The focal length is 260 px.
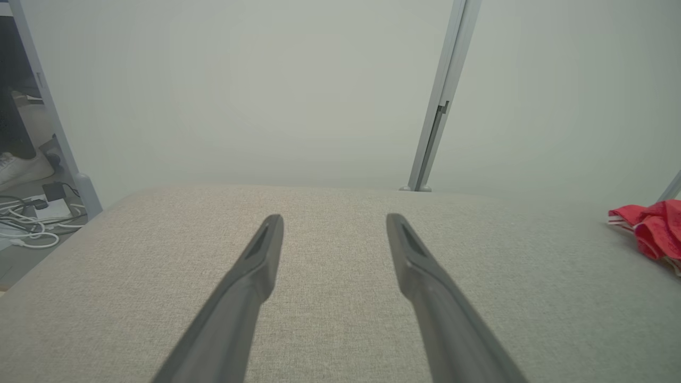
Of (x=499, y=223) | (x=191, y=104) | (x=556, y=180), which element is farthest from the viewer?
(x=556, y=180)

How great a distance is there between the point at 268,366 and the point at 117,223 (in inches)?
12.61

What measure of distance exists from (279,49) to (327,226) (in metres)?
0.502

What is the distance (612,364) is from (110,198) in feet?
3.700

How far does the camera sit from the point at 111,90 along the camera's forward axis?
0.628 meters

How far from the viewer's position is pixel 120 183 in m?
0.756

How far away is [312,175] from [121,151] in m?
0.544

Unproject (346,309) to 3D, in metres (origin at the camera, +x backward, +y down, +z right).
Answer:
(-0.256, 0.106, 0.005)

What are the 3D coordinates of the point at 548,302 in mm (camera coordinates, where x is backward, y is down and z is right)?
(-286, 114, 235)

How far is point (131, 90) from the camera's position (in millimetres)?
634

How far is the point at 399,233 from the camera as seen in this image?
0.306 ft

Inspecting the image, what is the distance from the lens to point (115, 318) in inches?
8.93

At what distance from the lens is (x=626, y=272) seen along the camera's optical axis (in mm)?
349

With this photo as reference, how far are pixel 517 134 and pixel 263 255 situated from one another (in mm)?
945

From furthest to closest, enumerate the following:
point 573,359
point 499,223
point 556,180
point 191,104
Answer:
point 556,180 > point 191,104 > point 499,223 > point 573,359

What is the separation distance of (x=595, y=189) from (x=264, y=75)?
1.206 meters

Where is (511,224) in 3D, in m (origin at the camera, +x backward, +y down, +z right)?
(-0.432, 0.036, 0.286)

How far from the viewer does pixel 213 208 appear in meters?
0.400

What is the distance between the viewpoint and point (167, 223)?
0.358m

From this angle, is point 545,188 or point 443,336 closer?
point 443,336

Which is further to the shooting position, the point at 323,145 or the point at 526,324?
the point at 323,145

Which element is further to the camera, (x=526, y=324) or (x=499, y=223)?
(x=499, y=223)

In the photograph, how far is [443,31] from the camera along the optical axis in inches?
25.23
